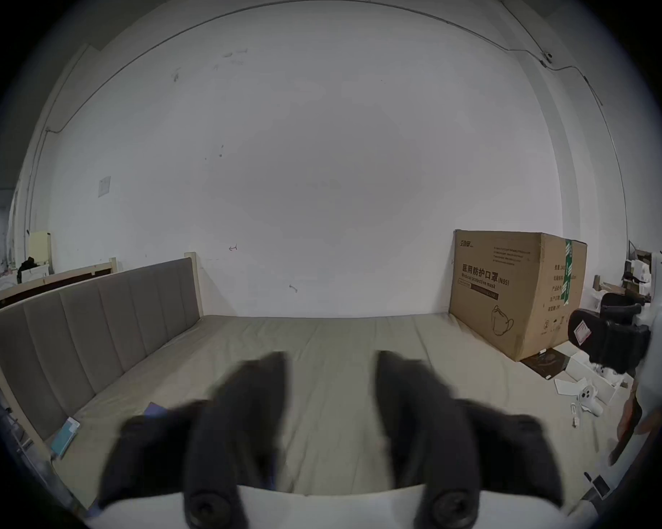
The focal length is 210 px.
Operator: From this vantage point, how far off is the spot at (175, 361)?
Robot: 58.0 cm
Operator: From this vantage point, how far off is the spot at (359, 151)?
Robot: 98.5 cm
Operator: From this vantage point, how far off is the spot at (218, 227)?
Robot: 102.7 cm
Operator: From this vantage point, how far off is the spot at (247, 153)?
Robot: 97.2 cm
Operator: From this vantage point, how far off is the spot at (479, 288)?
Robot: 84.1 cm
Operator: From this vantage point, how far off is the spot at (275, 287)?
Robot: 108.1 cm
